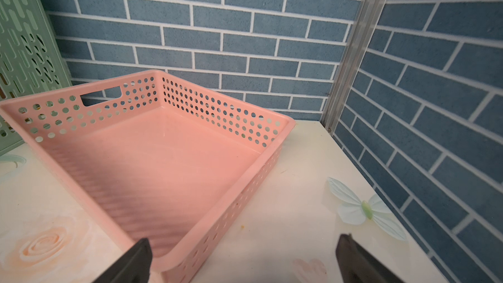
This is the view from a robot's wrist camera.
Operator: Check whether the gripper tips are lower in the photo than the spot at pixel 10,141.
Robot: Yes.
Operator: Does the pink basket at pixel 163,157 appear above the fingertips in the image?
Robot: Yes.
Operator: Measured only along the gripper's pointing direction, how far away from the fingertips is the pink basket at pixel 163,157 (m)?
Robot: Approximately 0.206 metres.
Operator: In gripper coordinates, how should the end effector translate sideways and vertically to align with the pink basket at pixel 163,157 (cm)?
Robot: Left by 13.1 centimetres; down by 8.5 centimetres.
